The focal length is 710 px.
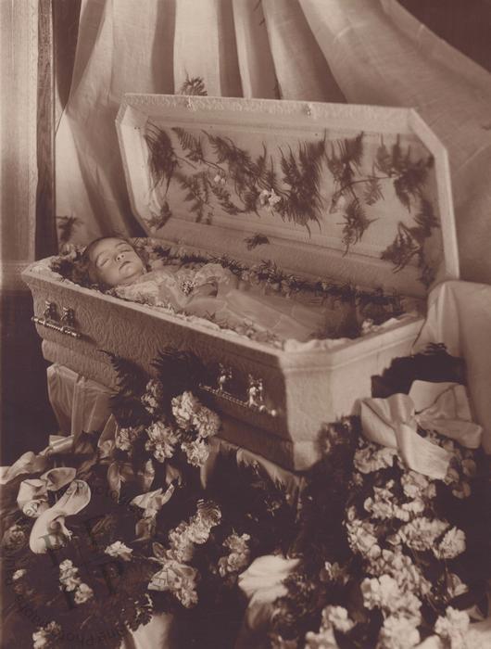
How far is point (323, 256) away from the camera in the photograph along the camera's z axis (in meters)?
2.39

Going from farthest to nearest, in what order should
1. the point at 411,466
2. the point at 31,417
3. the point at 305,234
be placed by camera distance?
the point at 31,417 > the point at 305,234 > the point at 411,466

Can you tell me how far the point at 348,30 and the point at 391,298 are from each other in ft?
2.65

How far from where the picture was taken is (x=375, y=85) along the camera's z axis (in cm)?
206

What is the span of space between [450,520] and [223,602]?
603mm

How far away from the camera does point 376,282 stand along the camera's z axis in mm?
2207

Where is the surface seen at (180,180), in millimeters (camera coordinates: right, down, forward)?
(-259, -572, 2805)

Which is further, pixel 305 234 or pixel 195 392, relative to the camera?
pixel 305 234

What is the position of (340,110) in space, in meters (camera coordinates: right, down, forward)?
(0.26, -0.59, 1.96)

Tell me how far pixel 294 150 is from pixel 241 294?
19.7 inches

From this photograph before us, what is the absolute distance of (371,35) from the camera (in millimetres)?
2086

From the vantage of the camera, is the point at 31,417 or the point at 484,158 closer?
the point at 484,158

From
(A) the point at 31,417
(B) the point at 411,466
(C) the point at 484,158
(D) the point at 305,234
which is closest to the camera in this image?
(B) the point at 411,466

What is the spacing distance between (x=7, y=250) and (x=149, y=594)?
79.2 inches

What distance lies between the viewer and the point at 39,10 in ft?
9.82

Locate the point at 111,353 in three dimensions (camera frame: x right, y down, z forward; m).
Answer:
(-0.44, 0.09, 2.30)

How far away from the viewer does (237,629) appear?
5.77 ft

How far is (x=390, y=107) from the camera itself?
1.88 m

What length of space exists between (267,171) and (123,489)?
115 cm

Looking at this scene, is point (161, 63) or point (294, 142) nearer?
point (294, 142)

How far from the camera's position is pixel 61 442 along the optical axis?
255 centimetres

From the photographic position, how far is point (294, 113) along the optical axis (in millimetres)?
2088

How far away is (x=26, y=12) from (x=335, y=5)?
5.00ft
